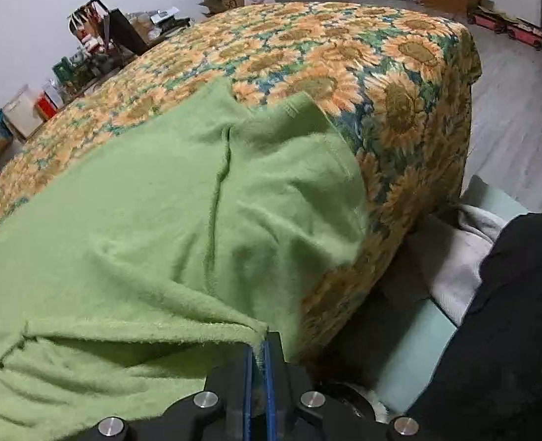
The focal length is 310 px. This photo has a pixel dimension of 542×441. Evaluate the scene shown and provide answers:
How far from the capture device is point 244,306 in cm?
15.7

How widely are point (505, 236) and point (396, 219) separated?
0.187 meters

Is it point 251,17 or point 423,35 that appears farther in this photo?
point 251,17

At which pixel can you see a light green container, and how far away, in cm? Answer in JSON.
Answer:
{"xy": [415, 355], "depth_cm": 36.1}

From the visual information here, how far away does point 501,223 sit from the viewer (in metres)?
0.346

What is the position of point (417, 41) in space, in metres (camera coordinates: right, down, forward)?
(0.178, -0.221, 0.290)

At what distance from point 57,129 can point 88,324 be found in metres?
0.452

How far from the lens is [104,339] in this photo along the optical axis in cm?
12.7

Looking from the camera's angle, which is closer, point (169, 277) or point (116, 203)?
point (169, 277)

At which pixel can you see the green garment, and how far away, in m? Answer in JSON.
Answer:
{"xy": [153, 221], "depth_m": 0.176}

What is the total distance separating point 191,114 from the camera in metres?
0.248

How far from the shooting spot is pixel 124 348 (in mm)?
130

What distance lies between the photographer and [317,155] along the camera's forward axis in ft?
0.639

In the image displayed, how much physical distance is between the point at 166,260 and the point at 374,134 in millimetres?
187

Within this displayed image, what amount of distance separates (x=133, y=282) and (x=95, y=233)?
6.4 cm

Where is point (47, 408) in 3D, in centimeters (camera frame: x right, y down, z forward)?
(-12.0, 9.7, 10.6)

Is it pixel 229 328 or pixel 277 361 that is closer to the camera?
pixel 277 361

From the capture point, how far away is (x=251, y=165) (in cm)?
19.6

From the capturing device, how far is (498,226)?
0.345 metres
